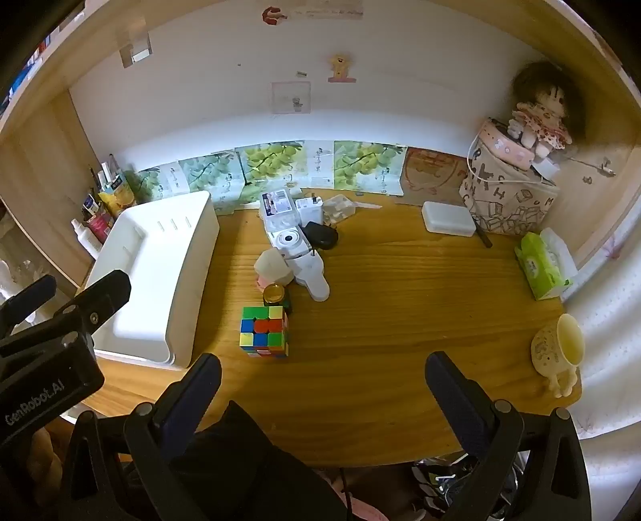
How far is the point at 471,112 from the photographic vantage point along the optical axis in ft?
1.250

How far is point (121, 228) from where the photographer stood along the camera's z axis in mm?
426

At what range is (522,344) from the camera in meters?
0.351

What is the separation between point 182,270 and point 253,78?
0.397 metres

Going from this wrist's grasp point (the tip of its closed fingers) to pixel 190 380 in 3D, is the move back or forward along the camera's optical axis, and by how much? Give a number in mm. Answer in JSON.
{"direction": "back", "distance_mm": 42}

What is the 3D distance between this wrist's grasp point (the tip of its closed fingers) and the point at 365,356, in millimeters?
248

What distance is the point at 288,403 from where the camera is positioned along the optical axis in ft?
1.054

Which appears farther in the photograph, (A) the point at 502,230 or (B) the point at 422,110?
(A) the point at 502,230

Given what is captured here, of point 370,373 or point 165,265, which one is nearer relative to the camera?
point 370,373

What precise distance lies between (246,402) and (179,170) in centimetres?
58.4

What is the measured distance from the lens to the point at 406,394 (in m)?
0.324

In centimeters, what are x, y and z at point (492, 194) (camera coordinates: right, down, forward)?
(36.4, -19.1, 41.9)

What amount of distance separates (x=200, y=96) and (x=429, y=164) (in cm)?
56.1

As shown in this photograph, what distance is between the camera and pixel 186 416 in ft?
0.247

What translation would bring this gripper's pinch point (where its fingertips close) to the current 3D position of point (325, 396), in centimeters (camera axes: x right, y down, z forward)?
(0.0, 12.5, 19.8)

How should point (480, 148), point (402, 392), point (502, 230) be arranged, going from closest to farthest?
point (402, 392), point (480, 148), point (502, 230)

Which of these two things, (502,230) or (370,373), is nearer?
(370,373)

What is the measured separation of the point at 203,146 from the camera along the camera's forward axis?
0.478 metres

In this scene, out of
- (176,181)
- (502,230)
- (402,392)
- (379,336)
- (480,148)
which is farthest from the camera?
(176,181)

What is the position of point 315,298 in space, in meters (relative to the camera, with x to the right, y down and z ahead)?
(-0.014, 0.025, 0.400)

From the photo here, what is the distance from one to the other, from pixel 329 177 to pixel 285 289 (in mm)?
350

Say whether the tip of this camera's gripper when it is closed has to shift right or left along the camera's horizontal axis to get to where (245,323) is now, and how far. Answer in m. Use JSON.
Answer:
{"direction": "left", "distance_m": 0.110}

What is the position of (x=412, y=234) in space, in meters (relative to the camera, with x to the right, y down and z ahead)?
(0.183, -0.102, 0.487)

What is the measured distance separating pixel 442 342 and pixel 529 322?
22.9 cm

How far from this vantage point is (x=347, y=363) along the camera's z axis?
13.90 inches

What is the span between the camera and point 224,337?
37.4 centimetres

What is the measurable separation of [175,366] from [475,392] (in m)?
0.373
